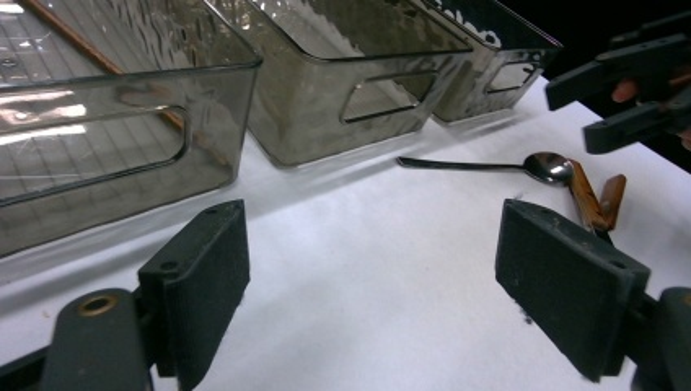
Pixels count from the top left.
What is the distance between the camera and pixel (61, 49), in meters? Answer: 0.222 m
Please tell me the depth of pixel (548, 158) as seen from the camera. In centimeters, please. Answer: 32.0 cm
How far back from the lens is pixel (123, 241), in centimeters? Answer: 15.6 cm
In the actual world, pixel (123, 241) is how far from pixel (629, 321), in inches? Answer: 6.9 in
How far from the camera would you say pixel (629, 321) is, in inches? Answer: 2.5 in
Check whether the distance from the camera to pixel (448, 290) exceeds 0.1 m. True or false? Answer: true
